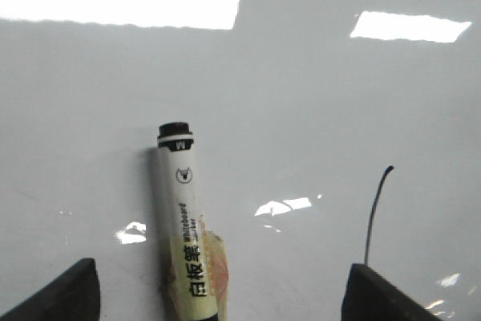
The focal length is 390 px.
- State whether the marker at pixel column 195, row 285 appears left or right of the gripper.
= left
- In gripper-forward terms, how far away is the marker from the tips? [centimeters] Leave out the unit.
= 3.9
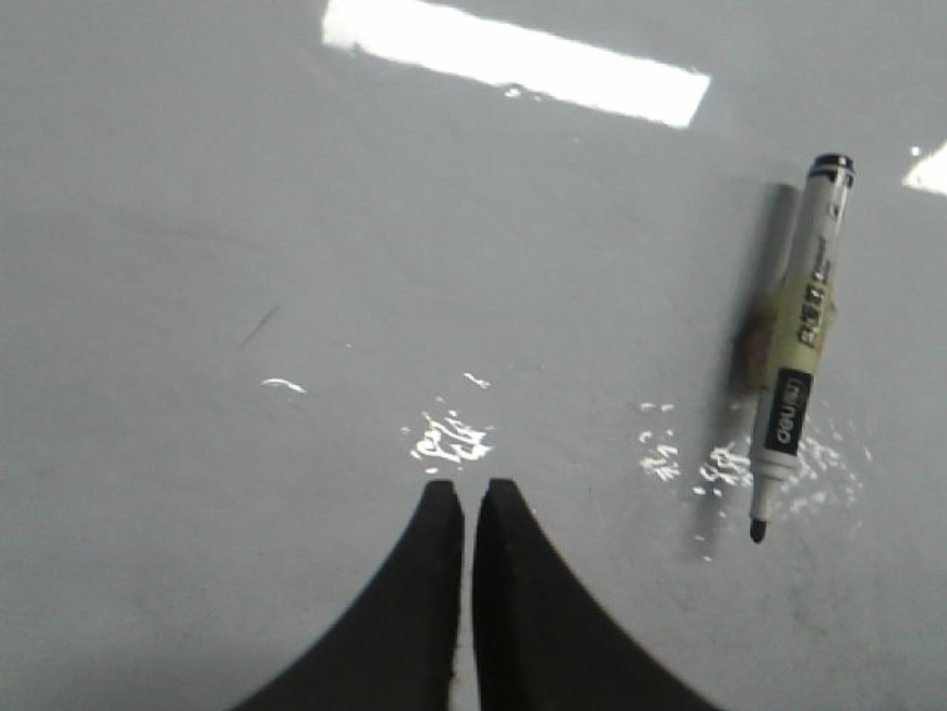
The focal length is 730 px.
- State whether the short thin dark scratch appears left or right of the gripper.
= left
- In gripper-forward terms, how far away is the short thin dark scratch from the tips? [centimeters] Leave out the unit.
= 11.4
